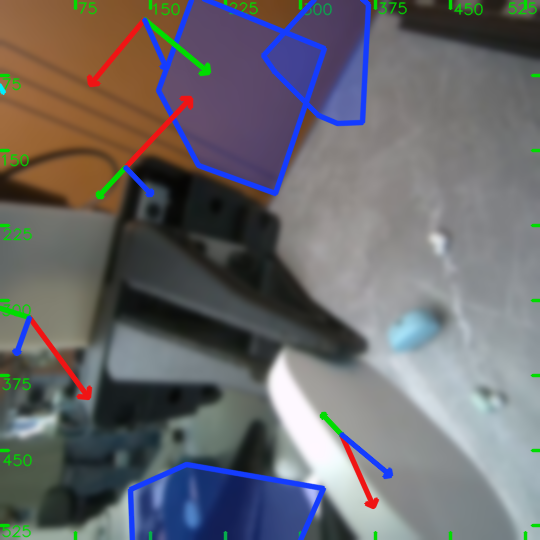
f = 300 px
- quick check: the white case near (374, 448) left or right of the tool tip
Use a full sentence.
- Aligning the TCP with the white case near (374, 448) requires a shift to the right.
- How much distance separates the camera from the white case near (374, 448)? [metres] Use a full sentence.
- From the lens, the white case near (374, 448) is about 0.06 meters away.
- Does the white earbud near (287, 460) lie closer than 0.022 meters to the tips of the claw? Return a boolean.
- True
